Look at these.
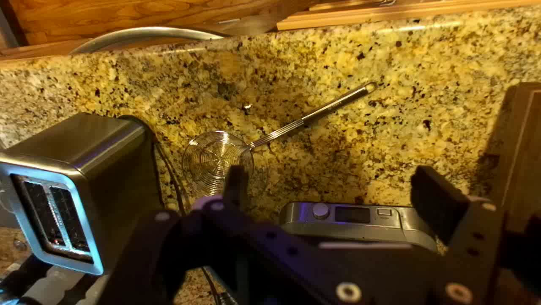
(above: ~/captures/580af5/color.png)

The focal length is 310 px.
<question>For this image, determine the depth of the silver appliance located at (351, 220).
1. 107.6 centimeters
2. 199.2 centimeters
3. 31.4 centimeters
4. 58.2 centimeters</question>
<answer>4. 58.2 centimeters</answer>
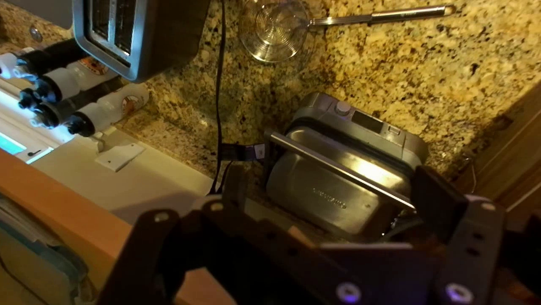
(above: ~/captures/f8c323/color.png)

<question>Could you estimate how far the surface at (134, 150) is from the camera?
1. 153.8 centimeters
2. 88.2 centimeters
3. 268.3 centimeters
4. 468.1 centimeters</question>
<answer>2. 88.2 centimeters</answer>
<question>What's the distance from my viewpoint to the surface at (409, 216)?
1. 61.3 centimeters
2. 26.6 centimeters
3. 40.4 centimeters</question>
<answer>1. 61.3 centimeters</answer>
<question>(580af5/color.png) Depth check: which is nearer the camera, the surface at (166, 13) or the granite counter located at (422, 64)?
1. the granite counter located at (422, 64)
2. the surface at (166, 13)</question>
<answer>1. the granite counter located at (422, 64)</answer>
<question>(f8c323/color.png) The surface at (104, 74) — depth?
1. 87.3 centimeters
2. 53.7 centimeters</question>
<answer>1. 87.3 centimeters</answer>
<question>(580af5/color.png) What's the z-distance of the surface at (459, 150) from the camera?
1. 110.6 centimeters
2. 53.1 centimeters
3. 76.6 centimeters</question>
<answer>2. 53.1 centimeters</answer>
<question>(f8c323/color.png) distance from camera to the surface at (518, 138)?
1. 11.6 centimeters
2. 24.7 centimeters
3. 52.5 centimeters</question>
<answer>3. 52.5 centimeters</answer>
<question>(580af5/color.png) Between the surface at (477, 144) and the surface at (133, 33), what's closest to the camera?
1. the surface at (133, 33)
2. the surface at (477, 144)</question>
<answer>2. the surface at (477, 144)</answer>
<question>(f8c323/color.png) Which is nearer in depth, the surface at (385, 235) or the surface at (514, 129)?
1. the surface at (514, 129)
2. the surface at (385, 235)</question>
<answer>1. the surface at (514, 129)</answer>
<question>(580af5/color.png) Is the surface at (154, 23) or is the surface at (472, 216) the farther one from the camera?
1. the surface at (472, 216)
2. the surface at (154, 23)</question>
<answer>2. the surface at (154, 23)</answer>
